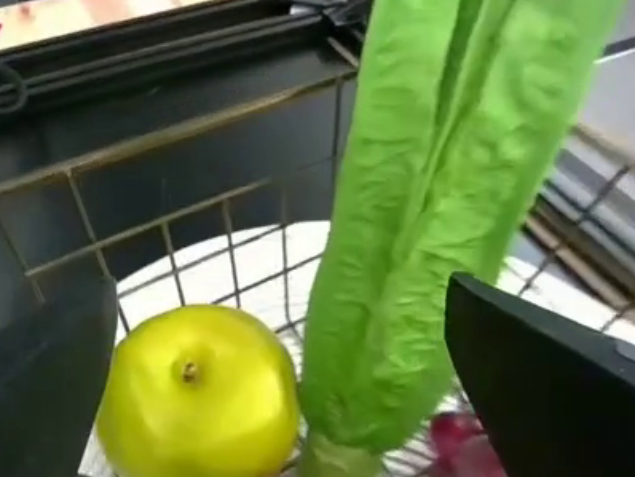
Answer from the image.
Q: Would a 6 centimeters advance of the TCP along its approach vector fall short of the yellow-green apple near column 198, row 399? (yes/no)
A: no
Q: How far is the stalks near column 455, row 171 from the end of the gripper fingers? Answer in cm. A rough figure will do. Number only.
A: 8
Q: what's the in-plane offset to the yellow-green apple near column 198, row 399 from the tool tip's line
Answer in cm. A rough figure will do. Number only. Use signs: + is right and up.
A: [-2, -6]
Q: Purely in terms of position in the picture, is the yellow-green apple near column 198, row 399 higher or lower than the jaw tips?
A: lower
